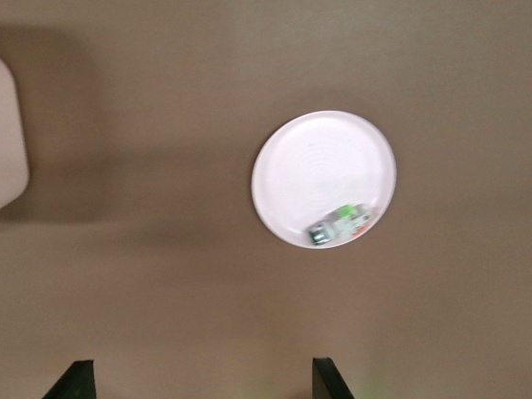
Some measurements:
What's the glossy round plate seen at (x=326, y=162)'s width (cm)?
19 cm.

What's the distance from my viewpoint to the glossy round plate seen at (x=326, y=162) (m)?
0.49 m.

